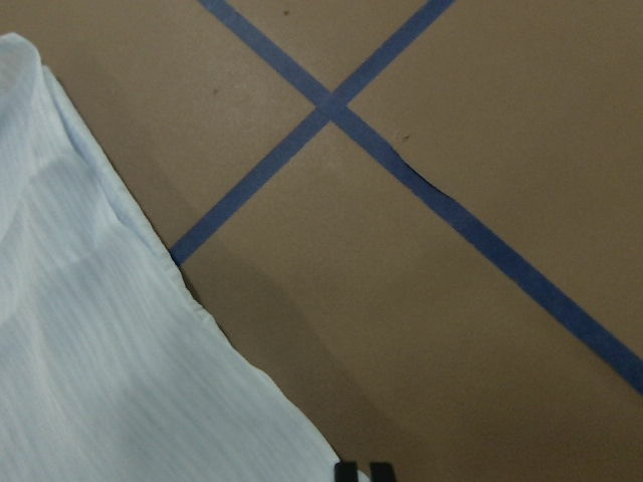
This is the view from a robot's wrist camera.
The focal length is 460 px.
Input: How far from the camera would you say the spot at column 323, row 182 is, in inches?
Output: 8.4 inches
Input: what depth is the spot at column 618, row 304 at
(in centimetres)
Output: 17.5 centimetres
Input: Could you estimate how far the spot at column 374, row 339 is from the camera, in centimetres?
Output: 19.0 centimetres
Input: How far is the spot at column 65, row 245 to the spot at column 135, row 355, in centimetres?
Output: 6.5 centimetres
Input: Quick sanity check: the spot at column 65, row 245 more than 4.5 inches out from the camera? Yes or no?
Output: yes
